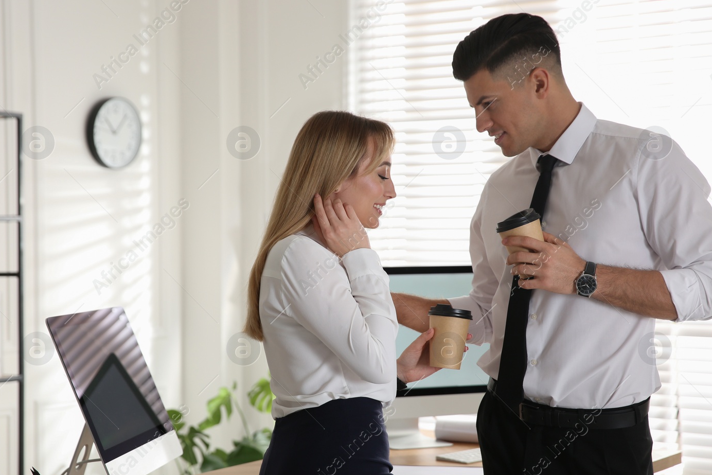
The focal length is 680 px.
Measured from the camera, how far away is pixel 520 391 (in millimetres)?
1650

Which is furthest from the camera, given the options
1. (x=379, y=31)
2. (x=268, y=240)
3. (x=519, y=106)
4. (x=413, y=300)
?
(x=379, y=31)

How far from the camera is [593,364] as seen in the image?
1.60 meters

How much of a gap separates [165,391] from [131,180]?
1.27 m

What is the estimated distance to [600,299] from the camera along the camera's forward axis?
5.11 ft

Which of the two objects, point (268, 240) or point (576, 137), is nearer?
point (268, 240)

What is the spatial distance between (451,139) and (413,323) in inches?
72.1

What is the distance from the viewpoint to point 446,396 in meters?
2.38

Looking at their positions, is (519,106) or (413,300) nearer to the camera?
(519,106)

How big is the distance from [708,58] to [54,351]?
135 inches

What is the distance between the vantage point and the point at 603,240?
162 cm

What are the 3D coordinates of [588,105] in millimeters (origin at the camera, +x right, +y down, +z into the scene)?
(1136, -643, 3352)

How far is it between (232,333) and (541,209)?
2.75m

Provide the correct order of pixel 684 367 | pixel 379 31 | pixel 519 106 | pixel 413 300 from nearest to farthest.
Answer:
pixel 519 106, pixel 413 300, pixel 684 367, pixel 379 31

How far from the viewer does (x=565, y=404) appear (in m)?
1.60

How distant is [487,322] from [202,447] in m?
2.71

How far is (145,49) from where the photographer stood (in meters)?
3.99

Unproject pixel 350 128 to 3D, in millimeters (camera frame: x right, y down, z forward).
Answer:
(-12, -236, 1477)

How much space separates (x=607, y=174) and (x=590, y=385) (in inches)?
19.9

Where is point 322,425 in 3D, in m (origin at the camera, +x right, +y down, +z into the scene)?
(-0.06, 0.35, 1.27)

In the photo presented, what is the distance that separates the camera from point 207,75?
4.09 m

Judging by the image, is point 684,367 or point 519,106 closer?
point 519,106

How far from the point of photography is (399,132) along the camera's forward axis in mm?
3828
